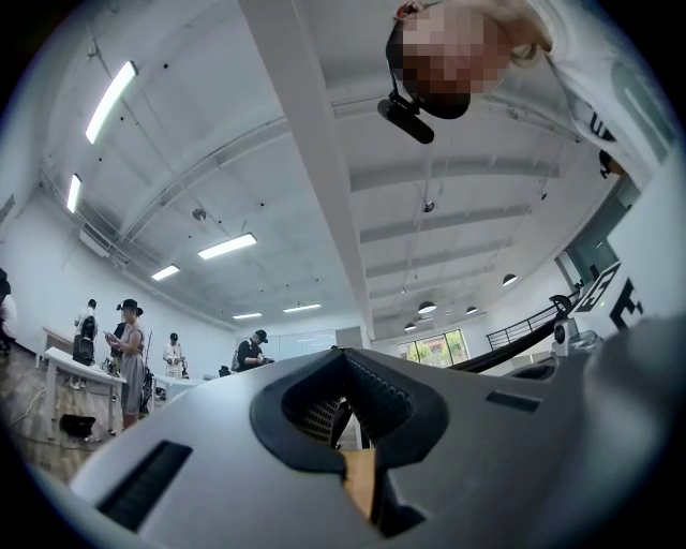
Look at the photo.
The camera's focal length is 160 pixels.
Of the pair the spot at (456, 225) and the spot at (397, 327), the one farther out is the spot at (397, 327).
The spot at (478, 246) has a depth from the camera of 4.54 m.
The spot at (452, 308) lies at roughly 6.75 m from the camera.
Measured from the camera, the spot at (283, 216) is 2.99 m away.
The 3D distance between the spot at (452, 308) and the spot at (283, 216) comes to 7.96 m.
The depth of the spot at (311, 350) is 5.62 m.
From the spot at (478, 246) to the spot at (456, 225) it is 2.12 m.
From the viewpoint of this photo, the spot at (381, 136) is 1.96 m away.
